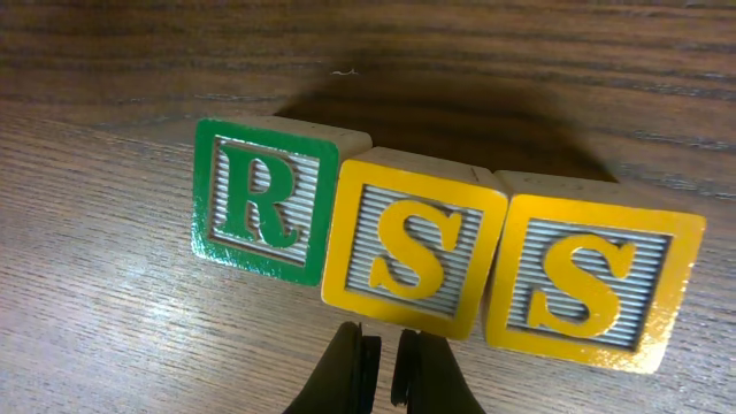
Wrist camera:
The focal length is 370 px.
<question>is the point at (x=185, y=137) further away than 6 in from cam
Reply YES or NO.</question>
<answer>NO</answer>
<question>which of the point at (x=650, y=338) and the point at (x=113, y=311) does the camera see from farther away</question>
<answer>The point at (x=113, y=311)</answer>
<question>Is it more than 8 in from the camera to the point at (x=711, y=224)? Reply YES or NO.</question>
<answer>NO</answer>
<question>The point at (x=711, y=224) from the point at (x=412, y=202), distance? No need to be exact.</question>
<answer>Approx. 3 in</answer>
<question>Check whether the distance from the camera to the point at (x=283, y=171) is below 4 in. Reply YES or NO.</question>
<answer>YES</answer>
<question>Checking: how far is the point at (x=258, y=242) from my camera right now? No need to be exact.</question>
<answer>Approx. 3 in</answer>
<question>What depth would a depth sensor at the camera report for the point at (x=412, y=202)? No need to be exact.</question>
<answer>Approx. 3 in</answer>
